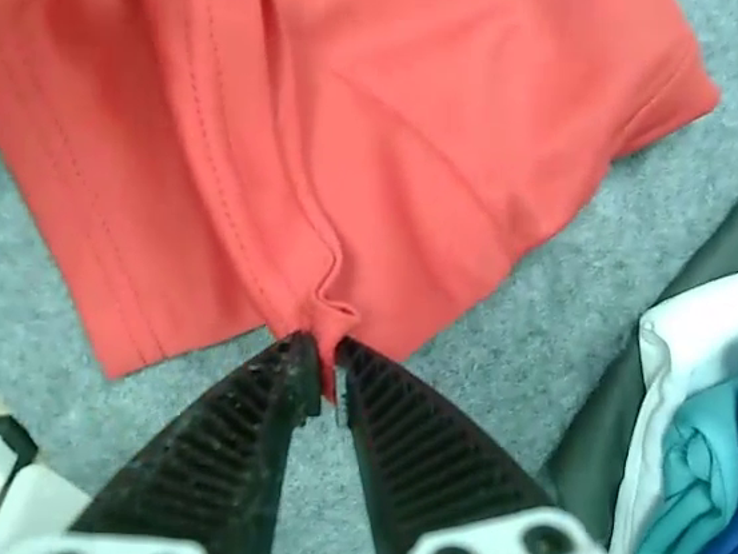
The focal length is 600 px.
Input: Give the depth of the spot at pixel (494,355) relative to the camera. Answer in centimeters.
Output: 23
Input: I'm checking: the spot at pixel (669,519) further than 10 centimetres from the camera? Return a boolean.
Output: True
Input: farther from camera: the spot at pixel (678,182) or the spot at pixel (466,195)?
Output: spot at pixel (678,182)
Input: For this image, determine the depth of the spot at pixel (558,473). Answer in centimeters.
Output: 24
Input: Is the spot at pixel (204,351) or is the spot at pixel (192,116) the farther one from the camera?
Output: spot at pixel (204,351)
